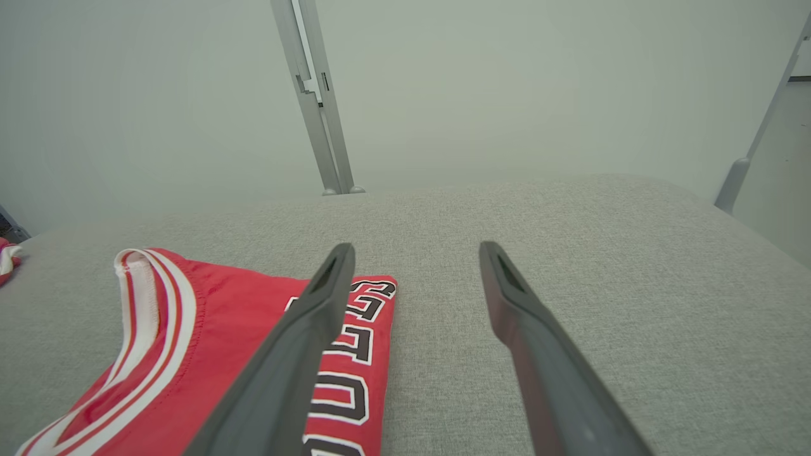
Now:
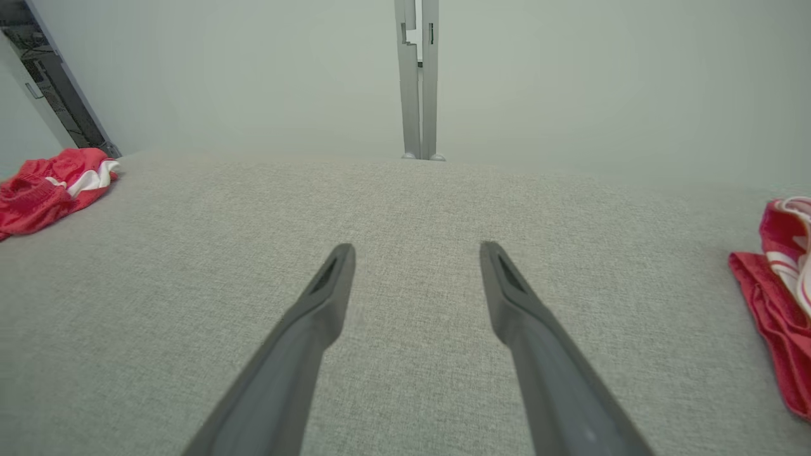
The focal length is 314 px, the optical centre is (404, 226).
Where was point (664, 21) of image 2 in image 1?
[516, 47]
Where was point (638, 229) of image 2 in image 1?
[497, 224]
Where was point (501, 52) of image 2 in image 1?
[390, 90]
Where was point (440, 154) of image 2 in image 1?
[358, 186]
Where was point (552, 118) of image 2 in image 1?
[447, 139]
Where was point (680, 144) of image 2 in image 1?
[555, 145]
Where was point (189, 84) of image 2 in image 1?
[95, 155]
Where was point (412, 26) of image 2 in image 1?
[307, 77]
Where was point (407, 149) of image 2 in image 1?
[326, 186]
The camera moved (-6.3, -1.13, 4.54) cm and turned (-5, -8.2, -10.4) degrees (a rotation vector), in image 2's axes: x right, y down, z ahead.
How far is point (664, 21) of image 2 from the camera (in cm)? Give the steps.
Same point in image 1: (516, 47)
Lens distortion: too large to triangulate
Depth ≈ 49.0 cm
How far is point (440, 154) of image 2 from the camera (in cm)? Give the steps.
Same point in image 1: (358, 186)
Lens distortion: small
Without the rotation = (358, 186) rotated by (5, 8.2, 10.4) degrees = (413, 155)
Parallax in x = 413 - 440 = -27 px
Pixels from centre = 413 - 404 = 9 px
Depth = (focal length * move right - pixels from centre * move ahead) / parallax = (314 * (-6.3) - 9 * 4.54) / (-27) = (-1978.2 - 40.86) / (-27) = -2019.06 / (-27) = 74.8 cm
